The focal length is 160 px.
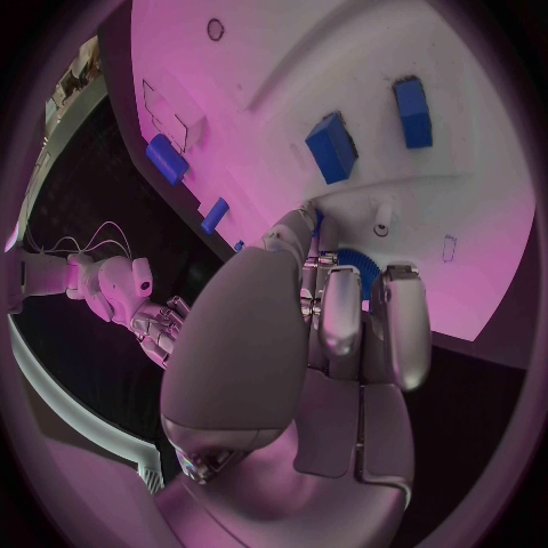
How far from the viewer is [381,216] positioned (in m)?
0.078

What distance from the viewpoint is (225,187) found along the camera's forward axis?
154mm

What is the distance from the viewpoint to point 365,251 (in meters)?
0.117

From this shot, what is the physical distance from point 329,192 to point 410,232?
59mm

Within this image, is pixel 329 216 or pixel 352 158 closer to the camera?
pixel 352 158

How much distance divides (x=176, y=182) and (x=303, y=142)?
0.188 m

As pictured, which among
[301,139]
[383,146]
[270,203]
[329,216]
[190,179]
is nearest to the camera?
[383,146]

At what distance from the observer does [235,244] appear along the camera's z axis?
0.250m

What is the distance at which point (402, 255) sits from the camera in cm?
9.3

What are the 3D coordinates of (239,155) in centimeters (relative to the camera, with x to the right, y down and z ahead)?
(-3.3, -8.5, 12.2)

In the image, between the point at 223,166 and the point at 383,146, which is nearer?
the point at 383,146

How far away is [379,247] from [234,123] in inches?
5.37

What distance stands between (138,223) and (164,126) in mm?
739

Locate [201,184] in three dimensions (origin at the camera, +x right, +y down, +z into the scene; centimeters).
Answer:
(-11.1, -10.7, 20.1)

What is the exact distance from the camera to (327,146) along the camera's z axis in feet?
0.182

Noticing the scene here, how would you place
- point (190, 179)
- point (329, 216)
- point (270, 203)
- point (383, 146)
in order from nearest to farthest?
point (383, 146) → point (329, 216) → point (270, 203) → point (190, 179)

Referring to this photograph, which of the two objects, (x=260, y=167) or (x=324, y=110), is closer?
(x=324, y=110)

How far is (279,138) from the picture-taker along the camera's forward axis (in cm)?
8.3

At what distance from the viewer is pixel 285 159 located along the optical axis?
92 mm

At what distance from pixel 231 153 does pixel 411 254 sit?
0.538ft

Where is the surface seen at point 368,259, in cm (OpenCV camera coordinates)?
(7.9, -1.0, 11.9)

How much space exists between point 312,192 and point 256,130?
5.5 centimetres

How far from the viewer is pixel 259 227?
0.181 metres
